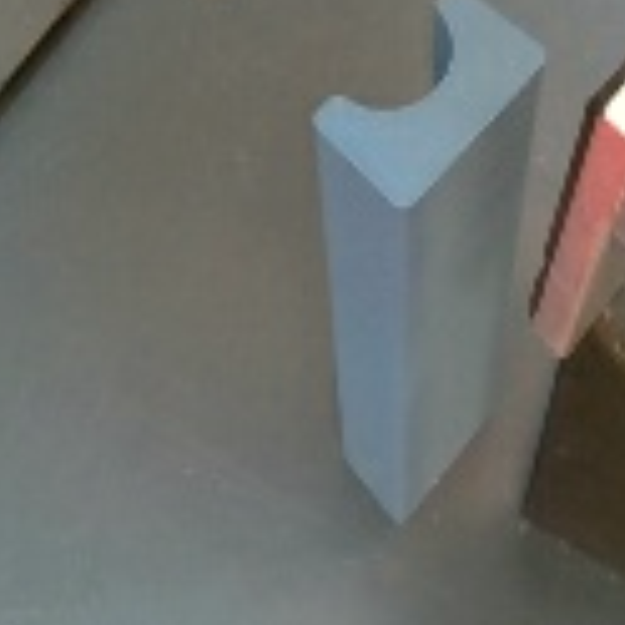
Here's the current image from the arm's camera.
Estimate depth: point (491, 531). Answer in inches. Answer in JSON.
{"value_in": 8.2}
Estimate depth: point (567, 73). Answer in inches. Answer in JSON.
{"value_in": 10.8}
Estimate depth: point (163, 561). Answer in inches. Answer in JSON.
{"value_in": 8.4}
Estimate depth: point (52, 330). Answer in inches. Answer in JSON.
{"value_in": 9.7}
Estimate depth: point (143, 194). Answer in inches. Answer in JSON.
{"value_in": 10.5}
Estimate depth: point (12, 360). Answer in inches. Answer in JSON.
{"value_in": 9.6}
